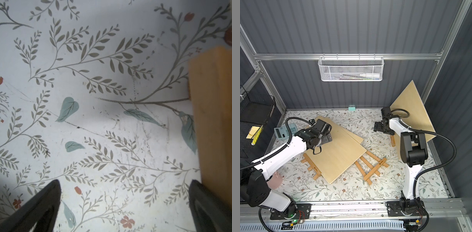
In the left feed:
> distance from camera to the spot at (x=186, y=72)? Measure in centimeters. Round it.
12 centimeters
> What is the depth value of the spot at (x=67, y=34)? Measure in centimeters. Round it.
14 centimeters
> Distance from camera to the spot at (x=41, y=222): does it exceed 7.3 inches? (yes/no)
no
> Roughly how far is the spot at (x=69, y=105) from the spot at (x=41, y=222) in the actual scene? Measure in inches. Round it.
4 inches
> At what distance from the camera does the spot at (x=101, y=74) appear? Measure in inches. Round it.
6 inches
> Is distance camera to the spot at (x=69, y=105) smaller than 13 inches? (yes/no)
yes
